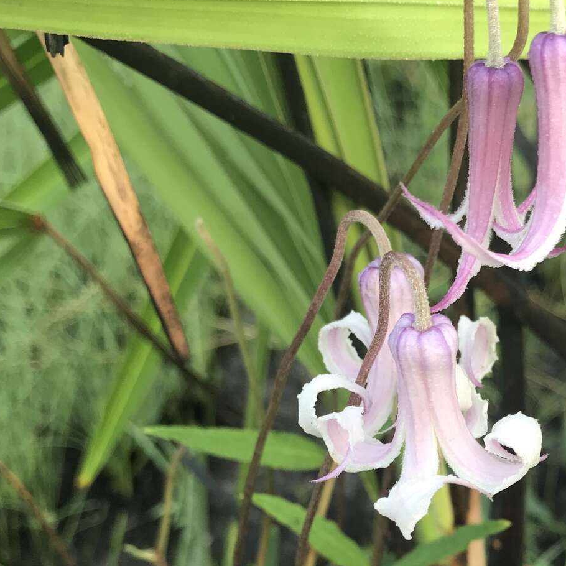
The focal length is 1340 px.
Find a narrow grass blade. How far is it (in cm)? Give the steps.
Position in the image: (141, 360)
Endpoints: (83, 485), (194, 241)
Apparent size = √((194 - 83)² + (485 - 241)²) = 268 px
Actual size ≈ 7.2 cm
Depth = focal length · actual size / apparent size = 1340 · 7.2 / 268 = 36.0 cm
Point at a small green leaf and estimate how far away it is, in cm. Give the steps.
Position in the image: (244, 446)
Endpoints: (143, 430), (323, 457)
Apparent size = √((323 - 143)² + (457 - 430)²) = 182 px
Actual size ≈ 3.8 cm
Depth = focal length · actual size / apparent size = 1340 · 3.8 / 182 = 28.0 cm
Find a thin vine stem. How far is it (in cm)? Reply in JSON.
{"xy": [278, 392], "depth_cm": 25.6}
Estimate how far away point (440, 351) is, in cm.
21.3
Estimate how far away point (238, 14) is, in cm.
20.3
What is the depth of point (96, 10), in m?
0.194
